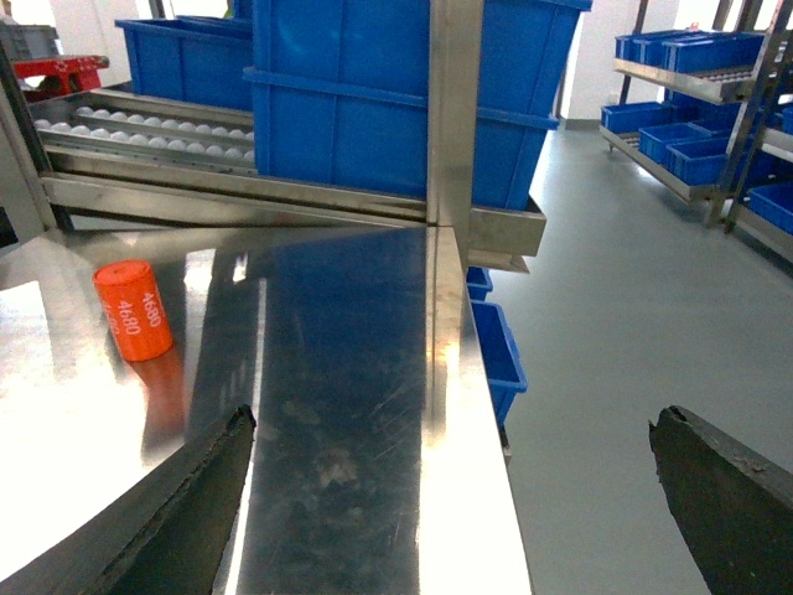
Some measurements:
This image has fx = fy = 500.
**Question:** left or right of the jaws: the orange capacitor
Tell me briefly.
**Answer:** Left, that's it.

**Question:** How far in front of the end effector tip, along its axis, is the orange capacitor, in cm? Tell me briefly.
**Answer:** Approximately 29.1 centimeters.

